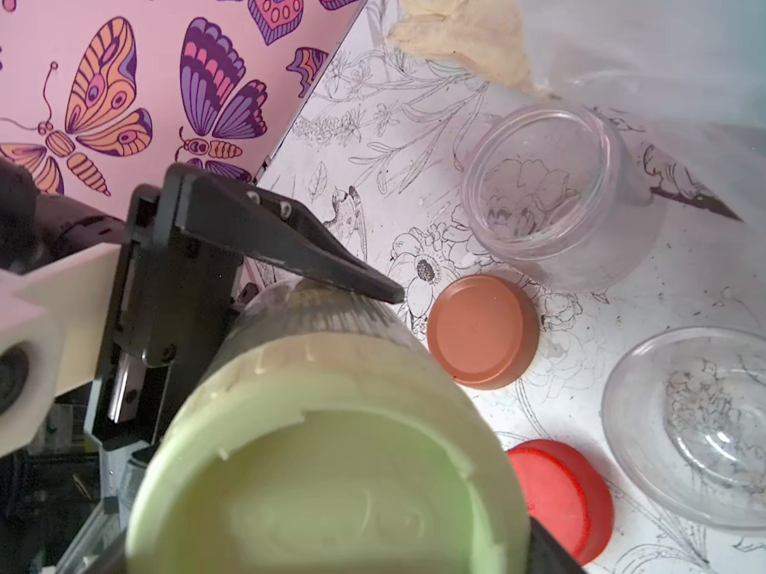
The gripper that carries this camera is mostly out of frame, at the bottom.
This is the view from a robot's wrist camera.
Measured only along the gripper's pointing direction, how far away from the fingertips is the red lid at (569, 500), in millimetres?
The red lid at (569, 500) is 114 mm ahead.
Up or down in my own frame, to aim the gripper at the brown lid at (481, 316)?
It's down in the gripper's frame.
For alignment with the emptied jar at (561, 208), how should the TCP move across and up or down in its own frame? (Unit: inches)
It's 4.6 in right and 1.2 in up.
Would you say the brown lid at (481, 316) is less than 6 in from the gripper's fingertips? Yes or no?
No
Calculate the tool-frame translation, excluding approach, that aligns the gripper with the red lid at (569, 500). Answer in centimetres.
Go 13.9 cm right and 12.0 cm down.
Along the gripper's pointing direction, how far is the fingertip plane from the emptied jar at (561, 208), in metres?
Something like 0.154 m.
